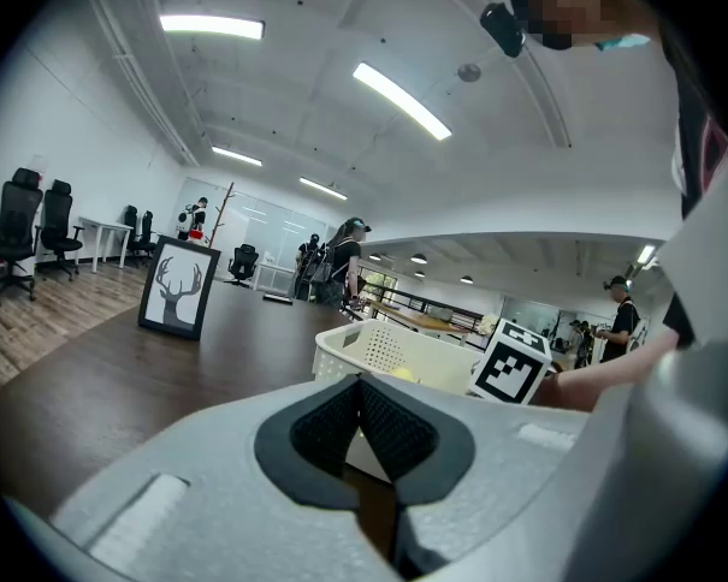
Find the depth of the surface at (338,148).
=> Around 3.28 m.
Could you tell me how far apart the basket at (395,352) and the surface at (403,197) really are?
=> Around 4.34 m.
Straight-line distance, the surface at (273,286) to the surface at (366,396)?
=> Around 4.62 m.
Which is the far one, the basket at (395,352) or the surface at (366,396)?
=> The basket at (395,352).
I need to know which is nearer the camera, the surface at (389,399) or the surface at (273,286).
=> The surface at (389,399).
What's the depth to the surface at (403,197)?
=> Around 3.95 m.
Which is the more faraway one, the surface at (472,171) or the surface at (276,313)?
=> The surface at (472,171).
